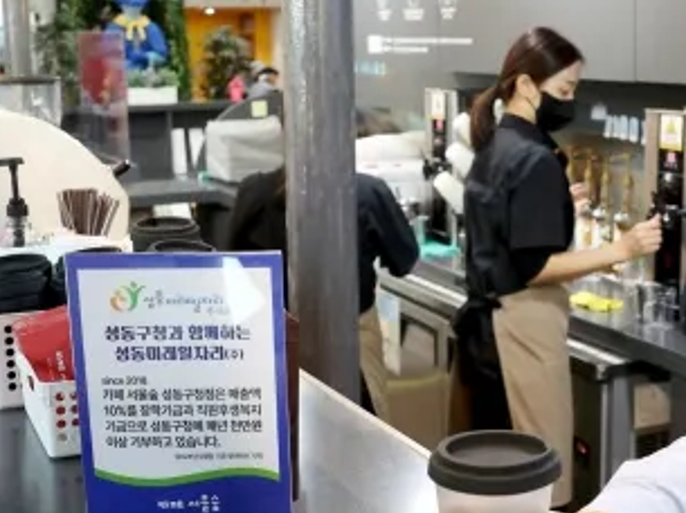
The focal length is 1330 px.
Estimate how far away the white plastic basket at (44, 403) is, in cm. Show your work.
Endpoints: (17, 347), (79, 455)
Physical span ≈ 16.5 cm
Span in the image = √((79 - 17)² + (455 - 347)²) = 125 px
Distance from the camera = focal length · physical span / span in the image = 1330 · 16.5 / 125 = 175.6 cm
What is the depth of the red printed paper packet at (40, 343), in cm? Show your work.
Endpoints: (47, 309), (47, 381)
Physical span ≈ 9.4 cm
Span in the image = 381 - 309 = 72 px
Distance from the camera = focal length · physical span / span in the image = 1330 · 9.4 / 72 = 173.6 cm
